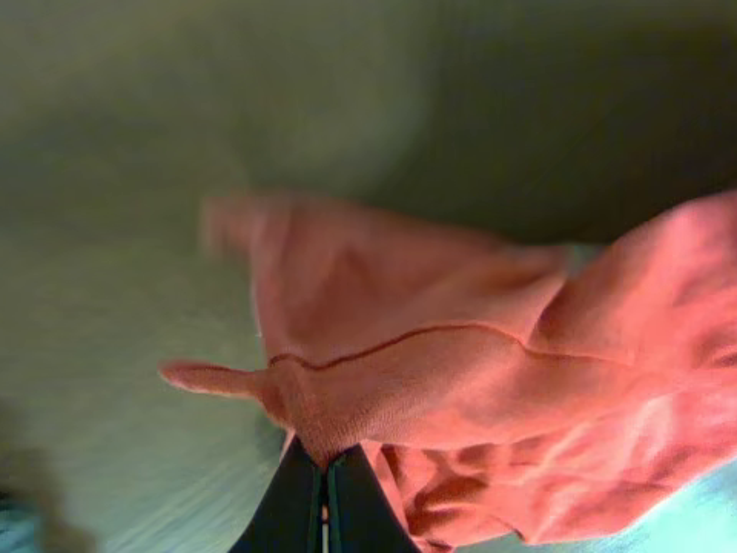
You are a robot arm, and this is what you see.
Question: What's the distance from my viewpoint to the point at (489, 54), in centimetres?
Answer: The camera is 33 centimetres from the point at (489, 54).

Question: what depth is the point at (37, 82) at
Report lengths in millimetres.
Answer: The depth is 275 millimetres.

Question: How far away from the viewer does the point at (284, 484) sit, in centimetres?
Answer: That's 7 centimetres.

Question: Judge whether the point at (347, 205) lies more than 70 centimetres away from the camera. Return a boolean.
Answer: false

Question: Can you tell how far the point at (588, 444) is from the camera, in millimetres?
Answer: Depth: 332 millimetres.

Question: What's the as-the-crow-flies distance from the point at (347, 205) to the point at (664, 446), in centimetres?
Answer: About 26 centimetres apart.

